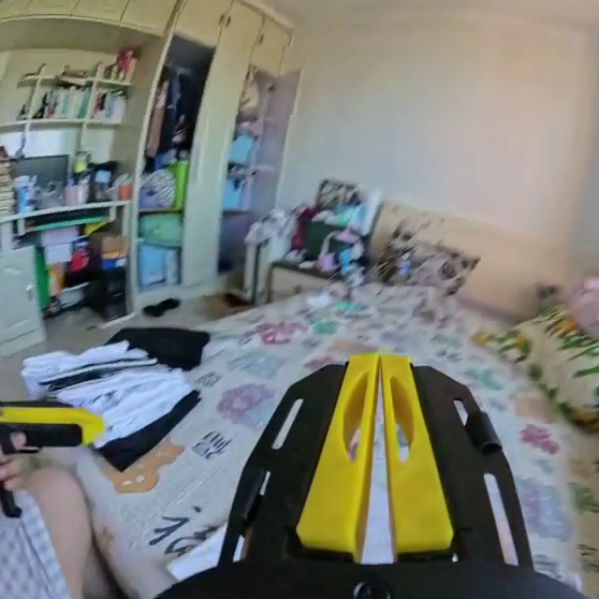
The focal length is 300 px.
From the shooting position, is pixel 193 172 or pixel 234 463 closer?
pixel 234 463

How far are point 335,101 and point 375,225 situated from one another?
3.600 feet

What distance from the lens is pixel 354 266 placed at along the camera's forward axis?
1.943m

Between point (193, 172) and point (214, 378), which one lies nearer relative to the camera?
point (214, 378)

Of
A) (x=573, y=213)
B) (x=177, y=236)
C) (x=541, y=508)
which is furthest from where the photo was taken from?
(x=177, y=236)

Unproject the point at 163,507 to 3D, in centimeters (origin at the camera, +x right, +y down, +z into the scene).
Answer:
(-22.3, 28.7, 36.6)

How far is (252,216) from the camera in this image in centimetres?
275.3

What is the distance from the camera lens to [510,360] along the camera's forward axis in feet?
3.233

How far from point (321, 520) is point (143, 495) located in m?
0.477

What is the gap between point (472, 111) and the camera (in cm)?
156.2

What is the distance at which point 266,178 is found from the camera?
264.0 centimetres

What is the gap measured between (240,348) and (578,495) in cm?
94.5

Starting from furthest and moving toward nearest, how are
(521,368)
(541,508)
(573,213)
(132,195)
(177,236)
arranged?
(177,236) > (132,195) > (573,213) > (521,368) > (541,508)

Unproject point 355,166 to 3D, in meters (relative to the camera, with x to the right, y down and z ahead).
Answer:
(0.368, -0.990, 2.141)

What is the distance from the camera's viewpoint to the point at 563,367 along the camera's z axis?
0.732 m

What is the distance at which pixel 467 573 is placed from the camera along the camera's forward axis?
3.2cm

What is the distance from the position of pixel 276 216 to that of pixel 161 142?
0.999 meters

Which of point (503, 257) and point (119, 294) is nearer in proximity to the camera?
point (503, 257)

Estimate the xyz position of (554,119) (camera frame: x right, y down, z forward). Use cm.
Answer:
(140.5, -121.1, 124.0)

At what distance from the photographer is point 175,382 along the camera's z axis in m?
0.592

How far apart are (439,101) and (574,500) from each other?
225.2cm

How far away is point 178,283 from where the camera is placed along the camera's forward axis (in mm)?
2418

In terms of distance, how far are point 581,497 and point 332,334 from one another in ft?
2.927
